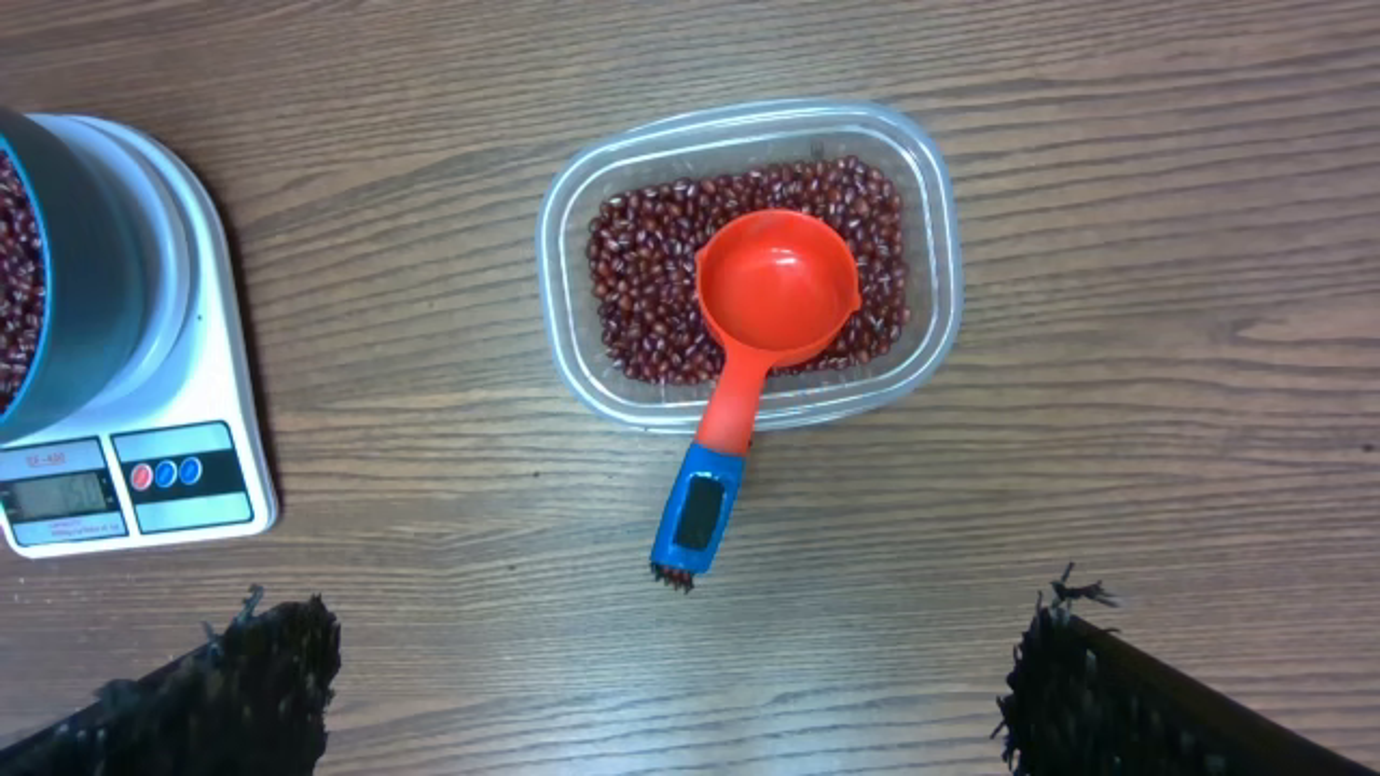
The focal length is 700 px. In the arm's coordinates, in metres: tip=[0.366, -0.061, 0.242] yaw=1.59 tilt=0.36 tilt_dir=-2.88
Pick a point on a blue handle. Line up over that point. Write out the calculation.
Blue handle: pixel (697, 514)
Spot straight below the gripper: (727, 443)
Offset right in the picture ≈ -0.010 m
Offset up in the picture ≈ -0.025 m
Picture right, in the arm's axes = (cos(yaw), sin(yaw)) = (cos(1.59), sin(1.59)) = (-0.019, 1.000)
Picture up, in the arm's axes = (-sin(yaw), cos(yaw)) = (-1.000, -0.019)
Move = offset right · picture right + offset up · picture up = -0.010 · (-0.019, 1.000) + (-0.025) · (-1.000, -0.019) = (0.025, -0.010) m
Goal = tip + move = (0.366, -0.061) + (0.025, -0.010) = (0.391, -0.071) m
Distance to move = √(0.025² + (-0.010)²) = 0.027 m
Lined up already (within 0.02 m)? 0.027 ≥ 0.02, so no
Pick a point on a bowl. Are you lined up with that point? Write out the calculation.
Bowl: pixel (721, 141)
Spot straight below the gripper: (727, 443)
Offset right in the picture ≈ -0.005 m
Offset up in the picture ≈ 0.115 m
Picture right, in the arm's axes = (cos(yaw), sin(yaw)) = (cos(1.59), sin(1.59)) = (-0.019, 1.000)
Picture up, in the arm's axes = (-sin(yaw), cos(yaw)) = (-1.000, -0.019)
Move = offset right · picture right + offset up · picture up = -0.005 · (-0.019, 1.000) + 0.115 · (-1.000, -0.019) = (-0.115, -0.007) m
Goal = tip + move = (0.366, -0.061) + (-0.115, -0.007) = (0.251, -0.068) m
Distance to move = √((-0.115)² + (-0.007)²) = 0.115 m
Lined up (within 0.02 m)? 0.115 ≥ 0.02, so no
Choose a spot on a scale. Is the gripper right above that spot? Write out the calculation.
Scale: pixel (141, 475)
Spot straight below the gripper: (727, 443)
Offset right in the picture ≈ -0.307 m
Offset up in the picture ≈ -0.035 m
Picture right, in the arm's axes = (cos(yaw), sin(yaw)) = (cos(1.59), sin(1.59)) = (-0.019, 1.000)
Picture up, in the arm's axes = (-sin(yaw), cos(yaw)) = (-1.000, -0.019)
Move = offset right · picture right + offset up · picture up = -0.307 · (-0.019, 1.000) + (-0.035) · (-1.000, -0.019) = (0.041, -0.306) m
Goal = tip + move = (0.366, -0.061) + (0.041, -0.306) = (0.407, -0.367) m
Distance to move = √(0.041² + (-0.306)²) = 0.309 m
Lined up (within 0.02 m)? 0.309 ≥ 0.02, so no
